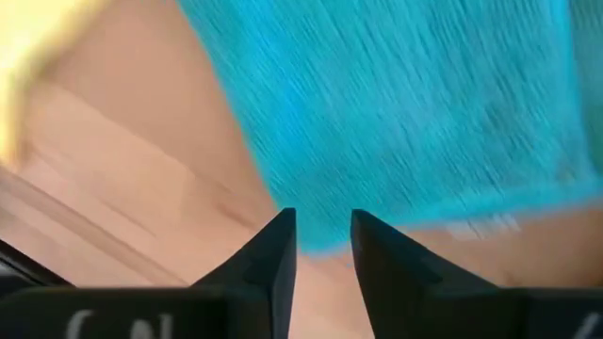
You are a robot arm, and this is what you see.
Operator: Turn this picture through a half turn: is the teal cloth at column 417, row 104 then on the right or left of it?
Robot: left
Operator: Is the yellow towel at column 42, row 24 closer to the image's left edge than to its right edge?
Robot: yes
